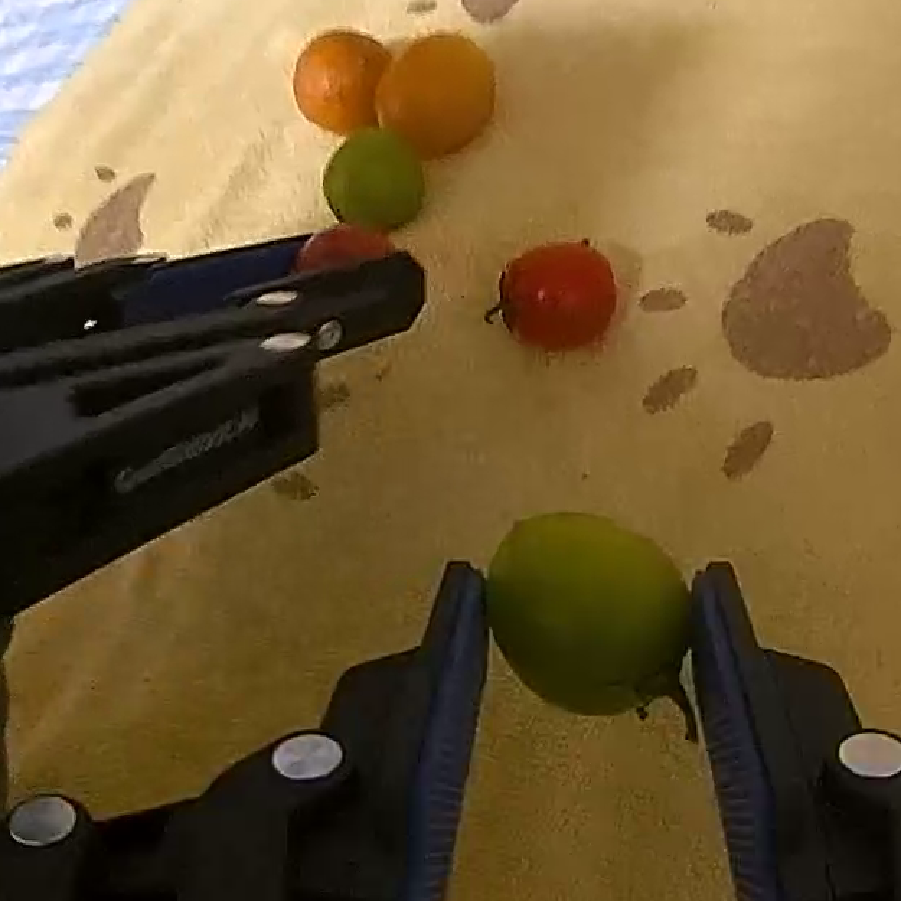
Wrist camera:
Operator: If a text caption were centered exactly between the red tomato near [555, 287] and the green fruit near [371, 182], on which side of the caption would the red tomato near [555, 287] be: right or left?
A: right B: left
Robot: A: right
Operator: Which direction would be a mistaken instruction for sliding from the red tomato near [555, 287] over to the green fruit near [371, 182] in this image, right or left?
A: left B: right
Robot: B: right
